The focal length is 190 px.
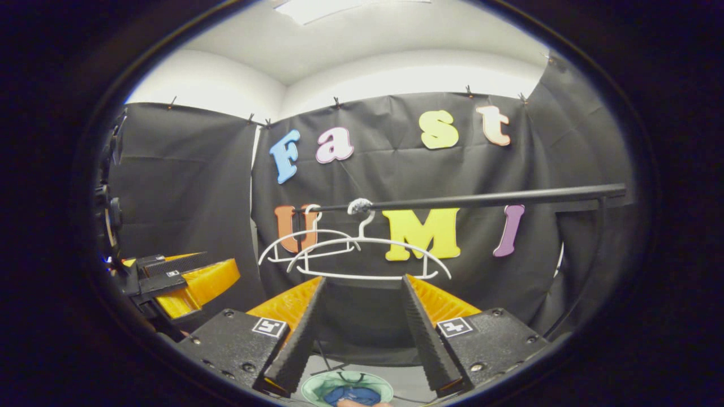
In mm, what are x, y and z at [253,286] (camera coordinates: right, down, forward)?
(-634, 514, 818)

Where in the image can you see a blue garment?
(355, 394)

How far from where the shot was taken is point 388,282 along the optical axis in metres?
0.787

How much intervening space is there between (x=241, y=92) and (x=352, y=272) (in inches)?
82.90

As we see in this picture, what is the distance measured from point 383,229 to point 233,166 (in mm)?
828

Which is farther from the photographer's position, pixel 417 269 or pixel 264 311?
pixel 417 269

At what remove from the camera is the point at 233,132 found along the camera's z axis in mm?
689

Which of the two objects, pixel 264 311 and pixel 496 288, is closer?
pixel 264 311

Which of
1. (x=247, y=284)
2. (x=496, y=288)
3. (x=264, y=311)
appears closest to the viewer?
(x=264, y=311)

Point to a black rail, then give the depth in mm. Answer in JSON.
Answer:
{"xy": [481, 199], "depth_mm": 184}

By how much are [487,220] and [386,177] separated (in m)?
0.519

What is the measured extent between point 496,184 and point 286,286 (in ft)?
4.141

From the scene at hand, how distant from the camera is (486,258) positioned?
0.648 m

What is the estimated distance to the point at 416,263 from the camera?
2.531 ft

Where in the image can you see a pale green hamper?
[315, 384]

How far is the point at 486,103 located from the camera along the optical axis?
747 millimetres

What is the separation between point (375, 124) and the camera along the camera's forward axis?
877 millimetres

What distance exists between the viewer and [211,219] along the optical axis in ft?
2.260

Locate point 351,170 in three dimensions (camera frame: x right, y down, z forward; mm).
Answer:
(-56, -206, 863)

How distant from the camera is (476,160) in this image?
0.720 meters
